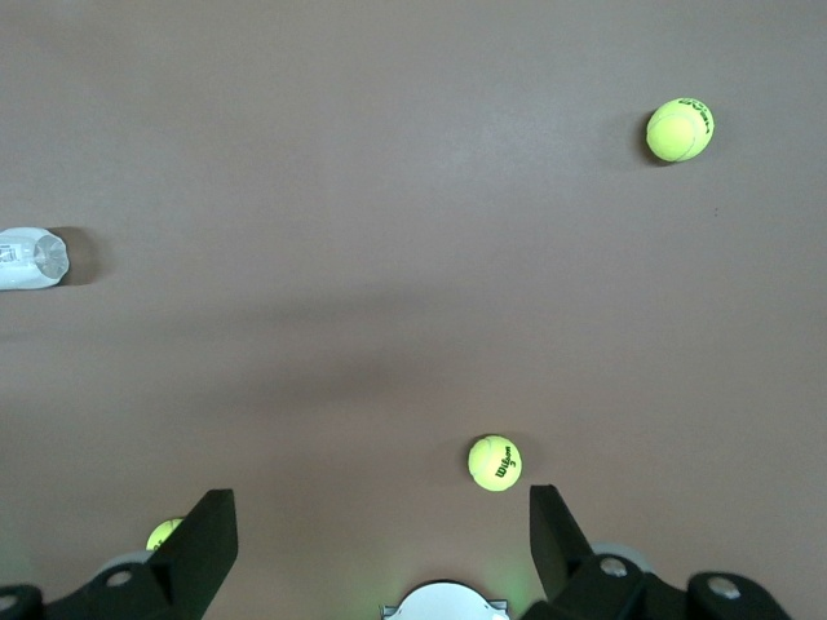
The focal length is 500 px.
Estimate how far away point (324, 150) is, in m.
0.60
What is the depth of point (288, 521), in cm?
71.6
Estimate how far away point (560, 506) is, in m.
0.13
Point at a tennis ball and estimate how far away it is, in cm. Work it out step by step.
Location: (681, 125)
Edges: (680, 98), (680, 160)
Span in the image = 160 − 98 = 62 px
Actual span ≈ 6.6 cm
Distance = focal length × actual span ÷ span in the image = 500 × 6.6 ÷ 62 = 53.2 cm
